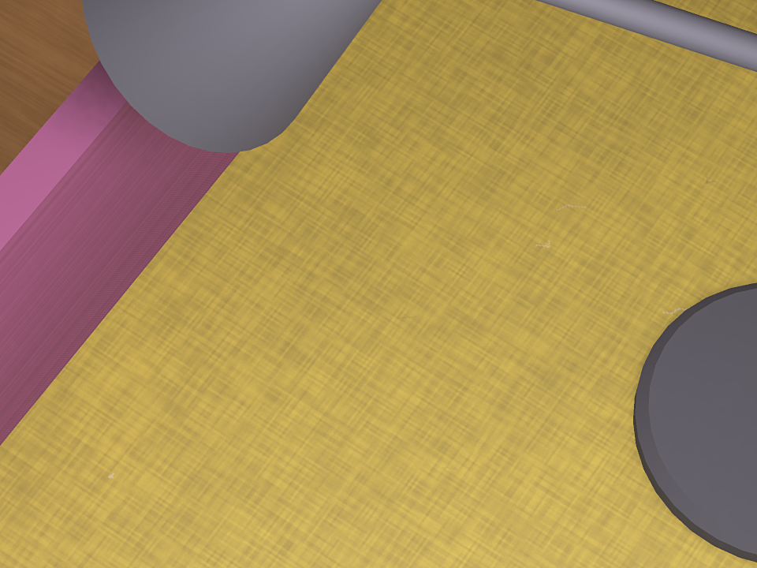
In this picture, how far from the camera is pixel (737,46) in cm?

84.8

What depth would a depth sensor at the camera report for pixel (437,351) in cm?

111.0

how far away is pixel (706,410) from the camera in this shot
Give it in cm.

108.0

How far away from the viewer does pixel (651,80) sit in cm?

117.6

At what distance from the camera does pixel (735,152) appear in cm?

115.9

